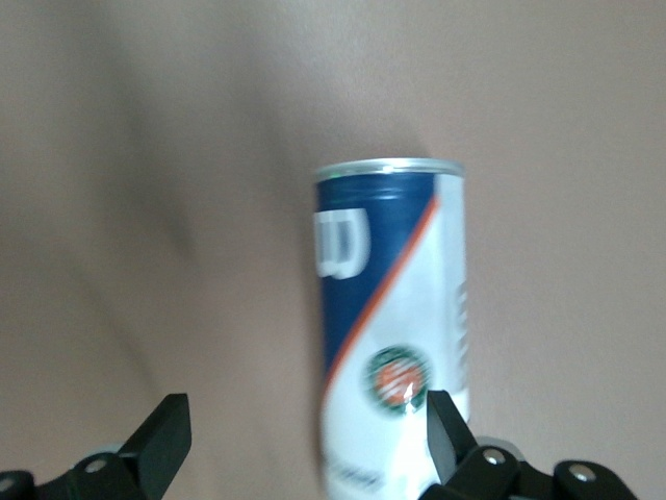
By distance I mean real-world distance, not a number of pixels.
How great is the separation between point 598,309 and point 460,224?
0.377 feet

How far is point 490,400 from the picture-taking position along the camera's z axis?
0.823ft

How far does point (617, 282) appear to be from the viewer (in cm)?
24.4

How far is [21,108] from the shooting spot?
0.858 feet

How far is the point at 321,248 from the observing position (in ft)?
0.691

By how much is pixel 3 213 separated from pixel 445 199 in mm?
282

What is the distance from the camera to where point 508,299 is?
248 millimetres

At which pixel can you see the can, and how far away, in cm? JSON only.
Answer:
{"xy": [394, 313], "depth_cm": 19.3}

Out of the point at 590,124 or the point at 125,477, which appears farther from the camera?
the point at 590,124

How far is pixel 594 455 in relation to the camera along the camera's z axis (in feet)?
0.813

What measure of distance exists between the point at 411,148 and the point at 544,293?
0.121 metres

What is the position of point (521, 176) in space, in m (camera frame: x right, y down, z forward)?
(0.114, -0.046, 0.245)

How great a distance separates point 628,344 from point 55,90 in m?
0.397

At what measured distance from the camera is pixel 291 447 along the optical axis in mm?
260

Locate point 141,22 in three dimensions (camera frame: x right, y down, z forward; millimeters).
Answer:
(-124, -146, 255)

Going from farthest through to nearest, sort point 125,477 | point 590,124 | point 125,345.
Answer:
1. point 125,345
2. point 590,124
3. point 125,477

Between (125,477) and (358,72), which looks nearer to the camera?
(125,477)

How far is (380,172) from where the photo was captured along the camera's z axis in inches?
7.35
